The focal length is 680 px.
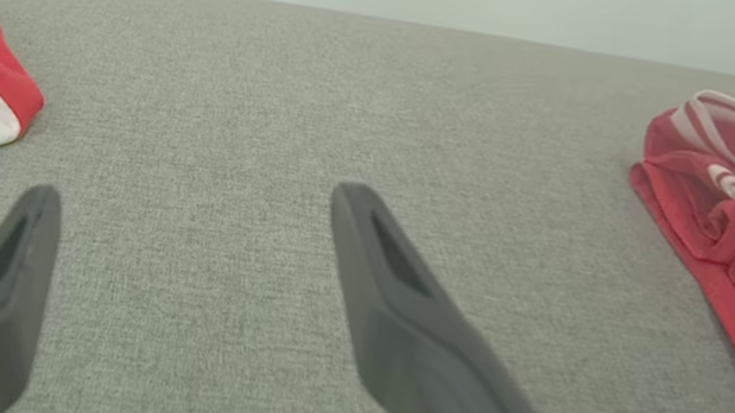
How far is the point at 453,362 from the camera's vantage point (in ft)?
0.259

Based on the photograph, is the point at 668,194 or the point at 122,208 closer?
the point at 122,208

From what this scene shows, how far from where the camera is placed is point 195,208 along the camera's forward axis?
257 mm

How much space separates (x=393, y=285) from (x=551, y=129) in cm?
31.4

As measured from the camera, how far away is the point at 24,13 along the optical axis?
0.360 metres

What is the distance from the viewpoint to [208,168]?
278 mm

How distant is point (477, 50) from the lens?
473 mm

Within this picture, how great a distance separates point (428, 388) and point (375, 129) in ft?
0.871

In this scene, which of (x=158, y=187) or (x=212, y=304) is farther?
(x=158, y=187)

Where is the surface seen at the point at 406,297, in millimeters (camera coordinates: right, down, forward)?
(4, 11, 87)

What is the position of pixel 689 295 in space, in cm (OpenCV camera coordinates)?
(12.3, 3.4, 30.1)

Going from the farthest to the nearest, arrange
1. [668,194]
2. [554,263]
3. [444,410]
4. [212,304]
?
[668,194] > [554,263] > [212,304] > [444,410]

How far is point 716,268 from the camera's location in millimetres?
307

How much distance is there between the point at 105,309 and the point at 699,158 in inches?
10.21

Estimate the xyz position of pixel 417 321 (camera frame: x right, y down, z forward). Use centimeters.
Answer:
(0.5, 1.3, 8.3)

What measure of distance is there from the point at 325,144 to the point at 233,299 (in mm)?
106

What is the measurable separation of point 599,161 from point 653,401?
14.4cm

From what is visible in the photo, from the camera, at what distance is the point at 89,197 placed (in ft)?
0.806

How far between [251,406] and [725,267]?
0.670 ft

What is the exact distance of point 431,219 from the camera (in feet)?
0.957

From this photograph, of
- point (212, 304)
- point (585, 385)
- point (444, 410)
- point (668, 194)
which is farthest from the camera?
point (668, 194)

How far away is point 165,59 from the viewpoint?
13.63 inches
